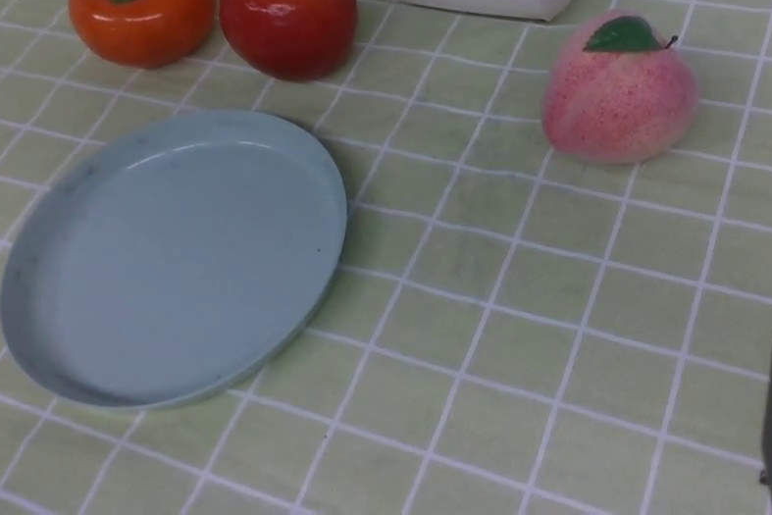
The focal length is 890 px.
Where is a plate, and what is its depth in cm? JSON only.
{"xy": [177, 248], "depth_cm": 49.3}
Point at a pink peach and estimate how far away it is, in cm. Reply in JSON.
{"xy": [622, 94], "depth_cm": 42.7}
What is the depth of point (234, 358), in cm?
44.4
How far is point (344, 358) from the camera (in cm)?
43.6
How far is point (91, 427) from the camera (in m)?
0.44
